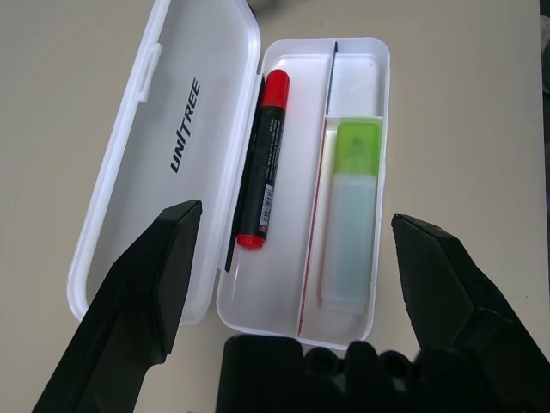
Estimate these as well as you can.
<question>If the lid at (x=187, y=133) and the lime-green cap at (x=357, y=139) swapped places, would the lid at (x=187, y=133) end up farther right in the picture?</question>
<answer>Yes</answer>
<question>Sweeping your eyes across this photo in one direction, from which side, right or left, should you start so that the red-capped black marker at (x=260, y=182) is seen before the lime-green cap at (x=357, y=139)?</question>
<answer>Left</answer>
